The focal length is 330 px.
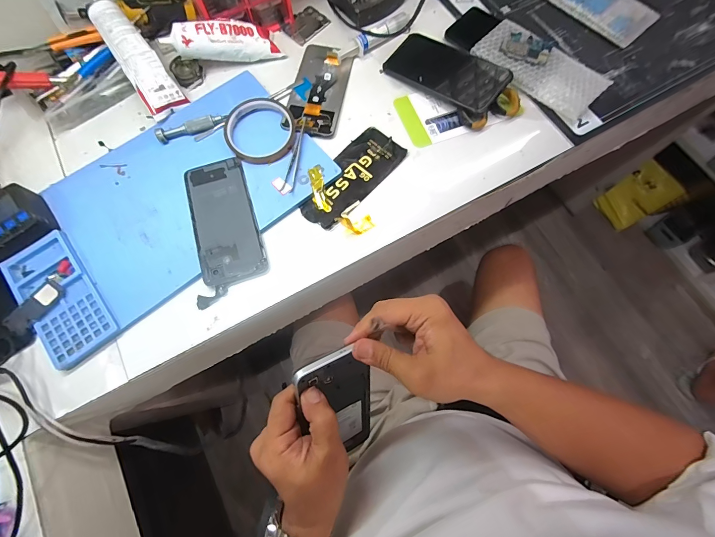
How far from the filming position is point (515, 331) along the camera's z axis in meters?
0.55

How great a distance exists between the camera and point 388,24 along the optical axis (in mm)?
478

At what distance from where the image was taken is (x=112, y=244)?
0.39 metres

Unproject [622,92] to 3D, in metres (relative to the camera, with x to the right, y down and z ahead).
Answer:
(0.370, -0.245, 0.455)

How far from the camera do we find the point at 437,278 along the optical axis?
117.2 centimetres

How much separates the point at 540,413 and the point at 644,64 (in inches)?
20.54

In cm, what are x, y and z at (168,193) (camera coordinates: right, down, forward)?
(-23.6, -9.3, 40.8)

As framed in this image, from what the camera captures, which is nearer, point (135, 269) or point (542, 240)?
point (135, 269)

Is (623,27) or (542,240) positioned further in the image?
(542,240)

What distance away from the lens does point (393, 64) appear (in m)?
0.47

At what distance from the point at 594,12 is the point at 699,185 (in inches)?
35.80

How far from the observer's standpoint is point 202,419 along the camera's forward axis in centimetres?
96.6

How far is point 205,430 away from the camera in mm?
977

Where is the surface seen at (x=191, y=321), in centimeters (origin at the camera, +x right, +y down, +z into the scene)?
(-18.5, 5.9, 36.4)

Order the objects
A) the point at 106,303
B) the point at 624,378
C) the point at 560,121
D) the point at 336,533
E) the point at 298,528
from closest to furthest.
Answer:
the point at 298,528 → the point at 336,533 → the point at 106,303 → the point at 560,121 → the point at 624,378

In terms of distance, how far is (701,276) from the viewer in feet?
3.75

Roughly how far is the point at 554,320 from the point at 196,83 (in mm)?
1214

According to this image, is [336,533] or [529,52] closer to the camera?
[336,533]

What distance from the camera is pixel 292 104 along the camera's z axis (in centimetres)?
44.7

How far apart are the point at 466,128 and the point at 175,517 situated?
4.192 ft

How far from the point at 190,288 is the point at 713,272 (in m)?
1.59

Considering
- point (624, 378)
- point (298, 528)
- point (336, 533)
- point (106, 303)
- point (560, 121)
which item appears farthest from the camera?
point (624, 378)

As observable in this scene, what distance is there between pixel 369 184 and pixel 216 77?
0.28m
